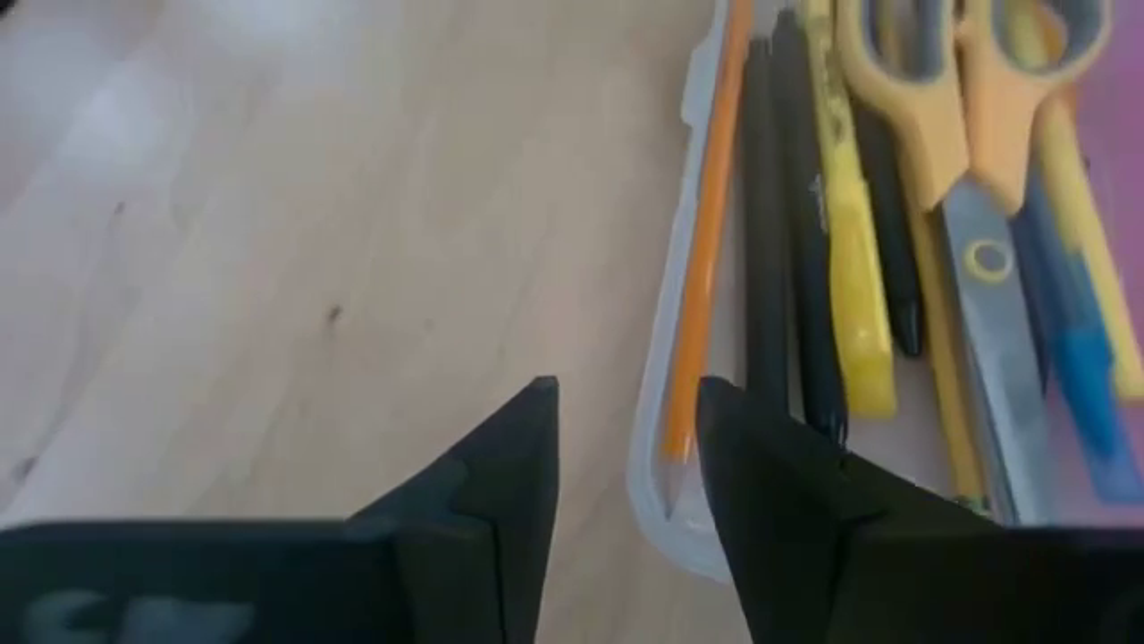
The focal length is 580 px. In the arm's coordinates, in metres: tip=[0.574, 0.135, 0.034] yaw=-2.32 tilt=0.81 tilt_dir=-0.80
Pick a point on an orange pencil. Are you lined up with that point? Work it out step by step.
Orange pencil: pixel (692, 330)
Where the gripper would land if lowered straight down: (616, 436)
Gap right in the image ~ 0.017 m
Gap up in the image ~ 0.023 m
Image right, in the arm's axes = (cos(yaw), sin(yaw)) = (cos(-2.32), sin(-2.32)) = (-0.681, -0.732)
Image up, in the arm's axes = (-sin(yaw), cos(yaw)) = (0.732, -0.681)
Move = gap right * image right + gap up * image up = 0.017 * (-0.681, -0.732) + 0.023 * (0.732, -0.681) = (0.005, -0.028) m
New position = tip + move = (0.574, 0.135) + (0.005, -0.028) = (0.579, 0.107) m
Length of the move = sqrt(0.005**2 + (-0.028)**2) = 0.028 m
Lined up (within 0.02 m)? 0.028 >= 0.02, so no
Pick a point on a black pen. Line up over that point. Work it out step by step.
Black pen: pixel (824, 392)
Where the gripper would land if lowered straight down: (616, 436)
Gap right in the image ~ 0.044 m
Gap up in the image ~ 0.008 m
Image right, in the arm's axes = (cos(yaw), sin(yaw)) = (cos(-2.32), sin(-2.32)) = (-0.681, -0.732)
Image up, in the arm's axes = (-sin(yaw), cos(yaw)) = (0.732, -0.681)
Move = gap right * image right + gap up * image up = 0.044 * (-0.681, -0.732) + 0.008 * (0.732, -0.681) = (-0.024, -0.038) m
New position = tip + move = (0.574, 0.135) + (-0.024, -0.038) = (0.550, 0.097) m
Length of the move = sqrt((-0.024)**2 + (-0.038)**2) = 0.045 m
Lined up to begin with (within 0.02 m)? 0.045 >= 0.02, so no
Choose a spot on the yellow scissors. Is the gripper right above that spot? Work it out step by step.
Yellow scissors: pixel (958, 104)
Where the gripper would land if lowered straight down: (616, 436)
Gap right in the image ~ 0.086 m
Gap up in the image ~ 0.080 m
Image right, in the arm's axes = (cos(yaw), sin(yaw)) = (cos(-2.32), sin(-2.32)) = (-0.681, -0.732)
Image up, in the arm's axes = (-sin(yaw), cos(yaw)) = (0.732, -0.681)
Move = gap right * image right + gap up * image up = 0.086 * (-0.681, -0.732) + 0.080 * (0.732, -0.681) = (0.000, -0.117) m
New position = tip + move = (0.574, 0.135) + (0.000, -0.117) = (0.574, 0.018) m
Length of the move = sqrt(0.000**2 + (-0.117)**2) = 0.117 m
Lined up (within 0.02 m)? 0.117 >= 0.02, so no
